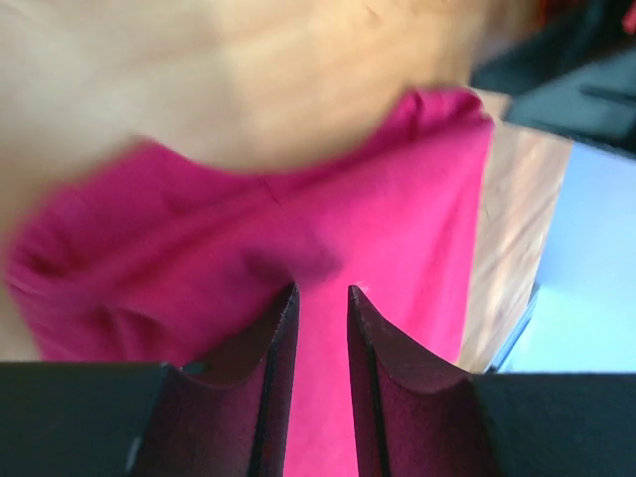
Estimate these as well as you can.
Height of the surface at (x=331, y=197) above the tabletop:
1.6 centimetres.
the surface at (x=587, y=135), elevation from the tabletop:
7.4 centimetres.
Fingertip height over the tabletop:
2.9 centimetres.
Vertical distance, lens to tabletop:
11.1 centimetres.
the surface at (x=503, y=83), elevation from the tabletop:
1.6 centimetres.
